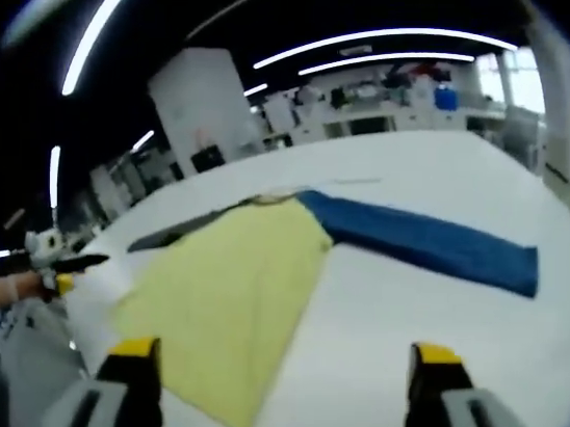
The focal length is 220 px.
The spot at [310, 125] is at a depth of 230cm.
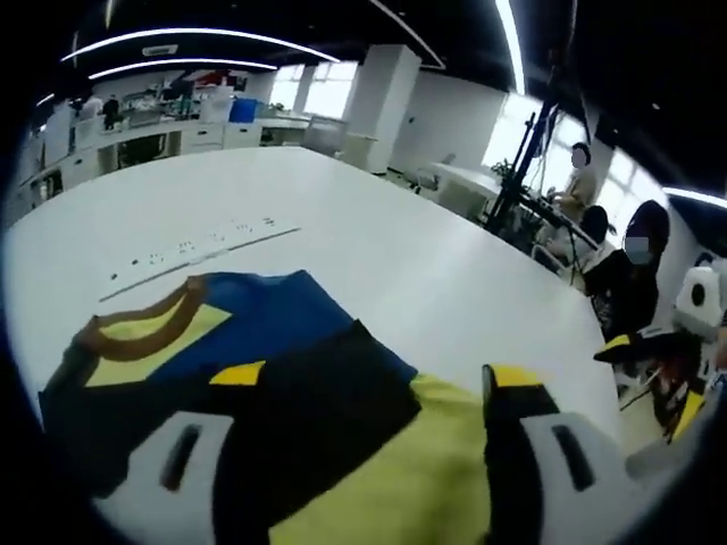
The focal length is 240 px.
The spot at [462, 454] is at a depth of 13cm.
